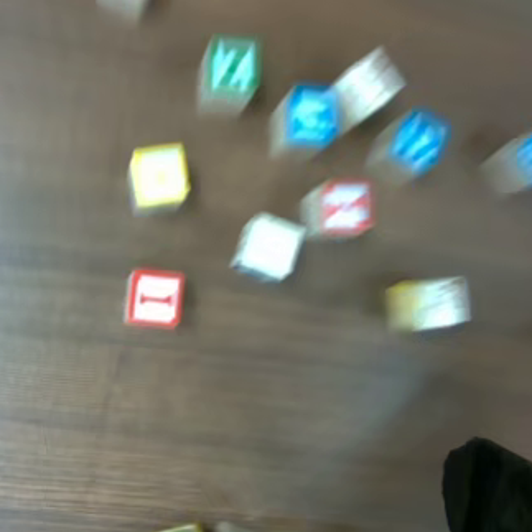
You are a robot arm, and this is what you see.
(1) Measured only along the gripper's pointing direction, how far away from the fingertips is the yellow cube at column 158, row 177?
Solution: Something like 23.3 centimeters.
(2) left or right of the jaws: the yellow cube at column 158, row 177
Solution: Hmm, left.
